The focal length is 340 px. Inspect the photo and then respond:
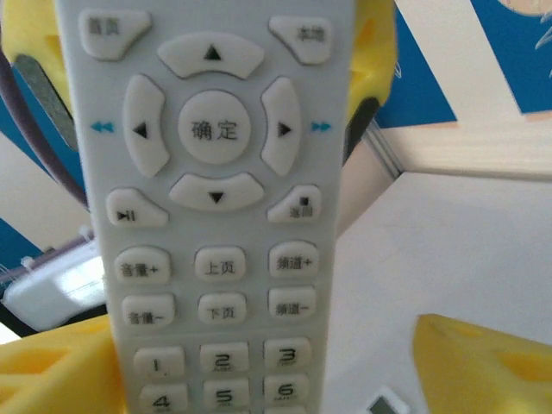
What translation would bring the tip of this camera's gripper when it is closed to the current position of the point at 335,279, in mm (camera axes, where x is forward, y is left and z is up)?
(670, -136, -129)

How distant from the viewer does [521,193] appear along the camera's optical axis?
0.602m

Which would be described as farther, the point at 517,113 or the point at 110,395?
the point at 517,113

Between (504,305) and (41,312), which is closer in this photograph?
(41,312)

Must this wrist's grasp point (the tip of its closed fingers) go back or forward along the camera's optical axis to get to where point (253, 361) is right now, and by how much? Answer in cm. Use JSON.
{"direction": "back", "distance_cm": 1.8}

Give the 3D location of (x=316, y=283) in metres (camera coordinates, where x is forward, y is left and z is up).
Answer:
(0.071, -0.009, -0.016)

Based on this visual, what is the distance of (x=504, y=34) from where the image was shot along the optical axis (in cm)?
49.0

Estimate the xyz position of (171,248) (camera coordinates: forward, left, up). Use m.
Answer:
(0.064, 0.020, -0.008)

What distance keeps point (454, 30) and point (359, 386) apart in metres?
0.586

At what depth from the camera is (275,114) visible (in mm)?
57

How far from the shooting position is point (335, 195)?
0.213 feet

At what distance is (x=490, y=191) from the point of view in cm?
65.9

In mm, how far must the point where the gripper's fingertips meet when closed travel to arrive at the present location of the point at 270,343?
20

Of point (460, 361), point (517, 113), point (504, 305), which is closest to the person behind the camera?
point (460, 361)

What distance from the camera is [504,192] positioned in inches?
24.87

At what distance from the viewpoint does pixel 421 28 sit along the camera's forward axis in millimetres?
592

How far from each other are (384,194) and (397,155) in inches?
4.65

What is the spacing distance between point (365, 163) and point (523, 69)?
1.543 feet

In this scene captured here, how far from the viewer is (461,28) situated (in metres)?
0.534

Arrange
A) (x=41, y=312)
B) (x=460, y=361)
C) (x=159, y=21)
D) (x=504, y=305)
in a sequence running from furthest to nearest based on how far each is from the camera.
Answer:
1. (x=504, y=305)
2. (x=41, y=312)
3. (x=460, y=361)
4. (x=159, y=21)

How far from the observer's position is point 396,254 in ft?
2.273

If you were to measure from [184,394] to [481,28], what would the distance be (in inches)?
24.89

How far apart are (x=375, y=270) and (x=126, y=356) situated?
2.218ft

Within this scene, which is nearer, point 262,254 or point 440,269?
point 262,254

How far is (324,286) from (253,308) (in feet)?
0.052

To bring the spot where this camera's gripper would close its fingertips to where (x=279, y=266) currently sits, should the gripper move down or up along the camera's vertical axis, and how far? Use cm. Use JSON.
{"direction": "up", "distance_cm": 2.2}

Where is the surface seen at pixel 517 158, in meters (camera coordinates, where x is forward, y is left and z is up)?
(0.624, -0.451, 0.091)
